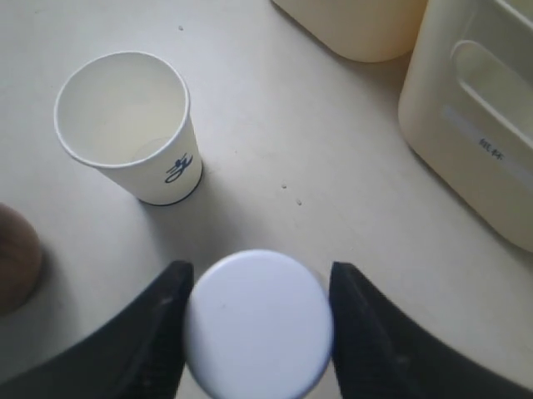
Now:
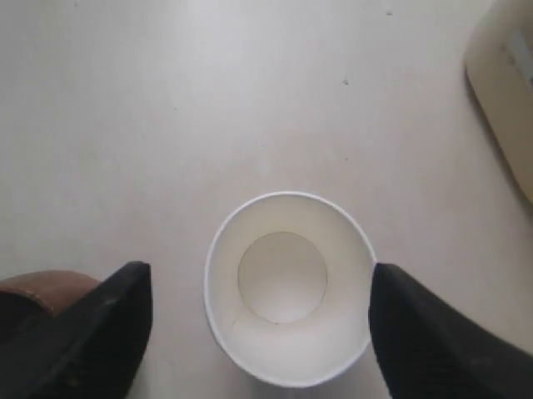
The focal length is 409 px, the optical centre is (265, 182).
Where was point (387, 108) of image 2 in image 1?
[217, 35]
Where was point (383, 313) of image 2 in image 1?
on the gripper
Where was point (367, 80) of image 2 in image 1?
[197, 23]
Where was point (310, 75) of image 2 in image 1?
[151, 33]
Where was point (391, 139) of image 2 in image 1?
[225, 54]
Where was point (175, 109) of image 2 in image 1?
[48, 87]
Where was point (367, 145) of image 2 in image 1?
[209, 64]
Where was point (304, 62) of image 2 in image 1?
[145, 26]
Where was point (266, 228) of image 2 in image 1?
[133, 132]
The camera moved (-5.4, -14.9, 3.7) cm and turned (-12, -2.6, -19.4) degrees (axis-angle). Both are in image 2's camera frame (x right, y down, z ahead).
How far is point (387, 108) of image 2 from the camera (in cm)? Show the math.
Match in image 1: (217, 35)
Lens distortion: small
Without the rotation = (217, 35) rotated by (12, 2.6, 19.4) degrees = (304, -75)
Parallax in y = -75 - 108 = -183 px
Pixels from centre = -75 - 182 = -257 px
Depth = (focal length * move down - pixels from centre * move ahead) / parallax = (409 * (-14.9) - (-257) * 3.7) / (-183) = (-6094.1 - (-950.9)) / (-183) = -5143.2 / (-183) = 28.1 cm
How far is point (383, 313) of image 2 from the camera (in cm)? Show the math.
Match in image 1: it moves with the camera, so can't triangulate
Estimated depth ~ 10.9 cm
